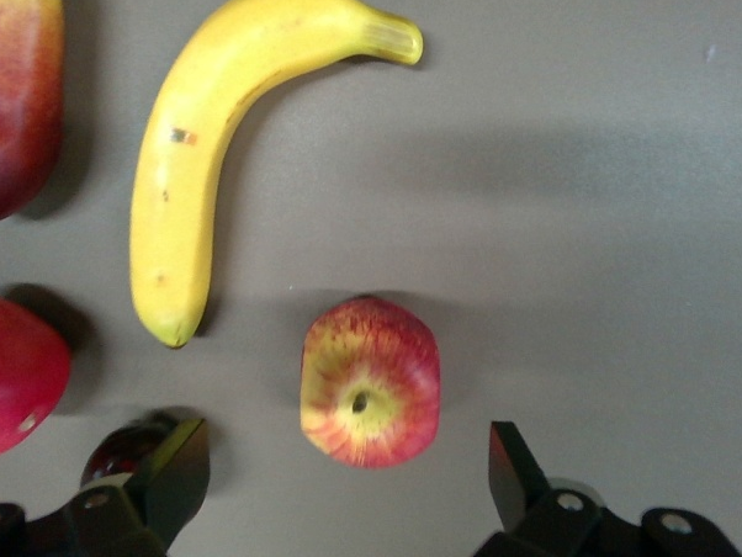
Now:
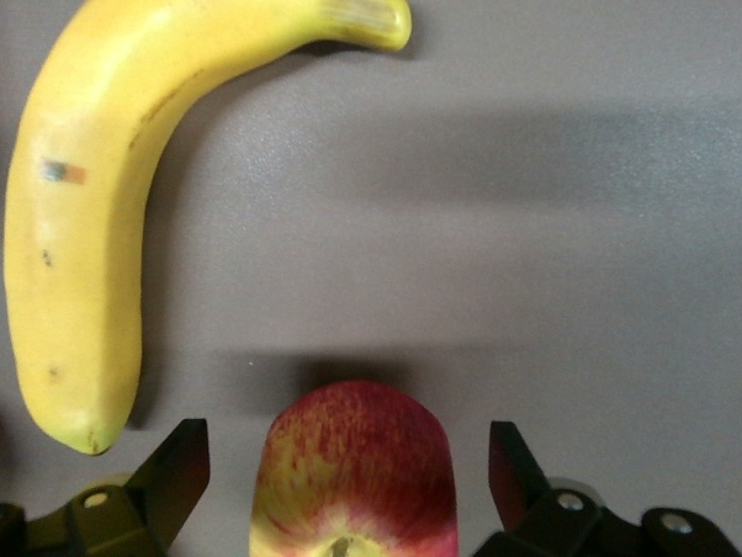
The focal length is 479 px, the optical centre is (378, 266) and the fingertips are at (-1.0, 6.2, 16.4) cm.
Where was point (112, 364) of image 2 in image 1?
[198, 277]
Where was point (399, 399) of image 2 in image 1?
[402, 310]
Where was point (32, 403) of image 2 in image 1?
[141, 302]
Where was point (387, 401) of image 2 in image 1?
[394, 309]
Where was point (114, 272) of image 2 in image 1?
[206, 210]
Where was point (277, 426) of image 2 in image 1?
[316, 323]
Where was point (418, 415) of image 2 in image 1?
[414, 319]
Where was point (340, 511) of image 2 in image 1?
[364, 366]
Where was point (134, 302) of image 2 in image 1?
[211, 236]
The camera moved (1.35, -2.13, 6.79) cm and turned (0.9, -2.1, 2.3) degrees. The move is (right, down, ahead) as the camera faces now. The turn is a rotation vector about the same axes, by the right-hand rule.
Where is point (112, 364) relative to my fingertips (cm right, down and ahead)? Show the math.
Match in image 1: (198, 277)
Lens distortion: small
With the camera's turn undone = (198, 277) rotated by (-0.9, 2.1, -2.3) degrees = (218, 291)
Parallax in x = 218 - 112 = 106 px
Pixels from centre = 218 - 378 = -160 px
Depth = (focal length * move right - pixels from centre * move ahead) / parallax = (479 * 1.35 - (-160) * 6.79) / 106 = (646.65 - (-1086.4)) / 106 = 1733.05 / 106 = 16.3 cm
Right of the camera = (x - centre x) * depth / focal length = (112 - 378) * 16.3 / 479 = -9.1 cm
Down from the camera = (y - centre y) * depth / focal length = (364 - 266) * 16.3 / 479 = 3.3 cm
Offset = (right, down, depth) - fingertips = (-9.1, 3.3, 16.3) - (-1.0, 6.2, 16.4) = (-8.1, -2.9, -0.1) cm
Would the fingertips close on that exact spot? no
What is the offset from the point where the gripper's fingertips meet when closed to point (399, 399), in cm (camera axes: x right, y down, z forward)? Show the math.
Match in image 1: (402, 310)
Lens distortion: small
With the camera's turn undone = (402, 310) rotated by (-0.9, 2.1, -2.3) degrees = (422, 316)
Parallax in y = 316 - 399 = -83 px
Pixels from centre = 316 - 266 = 50 px
Depth = (focal length * move down - pixels from centre * move ahead) / parallax = (479 * (-2.13) - 50 * 6.79) / (-83) = (-1020.27 - 339.5) / (-83) = -1359.77 / (-83) = 16.4 cm
Right of the camera = (x - centre x) * depth / focal length = (399 - 378) * 16.4 / 479 = 0.7 cm
Down from the camera = (y - centre y) * depth / focal length = (399 - 266) * 16.4 / 479 = 4.6 cm
Offset = (right, down, depth) - fingertips = (0.7, 4.6, 16.4) - (-1.0, 6.2, 16.4) = (1.7, -1.6, 0.0) cm
Would the fingertips close on that exact spot? maybe
